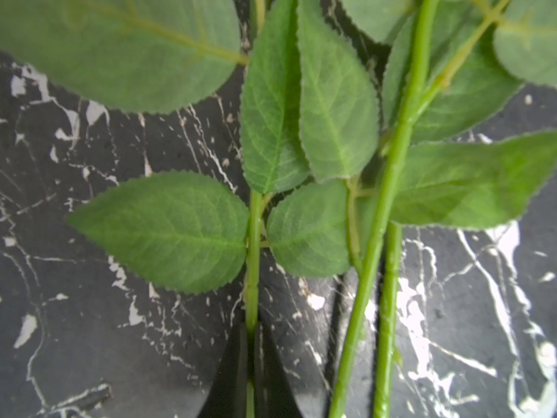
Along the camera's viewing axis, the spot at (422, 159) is 8 cm out.
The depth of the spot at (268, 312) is 9 cm.
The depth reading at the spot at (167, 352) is 9 cm.
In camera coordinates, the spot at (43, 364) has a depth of 8 cm.
